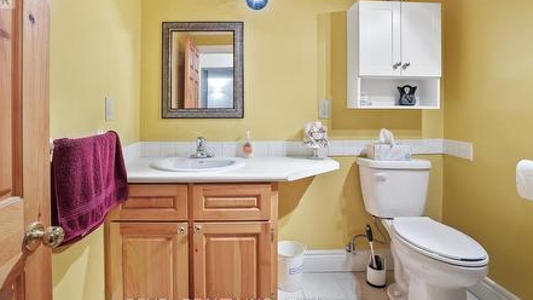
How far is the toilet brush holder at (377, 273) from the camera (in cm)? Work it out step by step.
Endpoints: (376, 254), (376, 287)
Actual span ≈ 21.7 cm
Span in the image = 287 − 254 = 33 px
Focal length ≈ 290 px
Depth = focal length × actual span ÷ span in the image = 290 × 21.7 ÷ 33 = 190.7 cm
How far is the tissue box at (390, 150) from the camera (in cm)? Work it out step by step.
Endpoints: (365, 150), (410, 153)
Actual span ≈ 30.3 cm
Span in the image = √((410 − 365)² + (153 − 150)²) = 45 px
Depth = focal length × actual span ÷ span in the image = 290 × 30.3 ÷ 45 = 195.3 cm
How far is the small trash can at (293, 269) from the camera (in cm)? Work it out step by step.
Endpoints: (291, 240), (291, 292)
Actual span ≈ 33.2 cm
Span in the image = 292 − 240 = 52 px
Depth = focal length × actual span ÷ span in the image = 290 × 33.2 ÷ 52 = 185.2 cm
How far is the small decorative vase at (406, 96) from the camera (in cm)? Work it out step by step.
Endpoints: (406, 84), (406, 106)
Actual span ≈ 15.2 cm
Span in the image = 106 − 84 = 22 px
Depth = focal length × actual span ÷ span in the image = 290 × 15.2 ÷ 22 = 200.4 cm
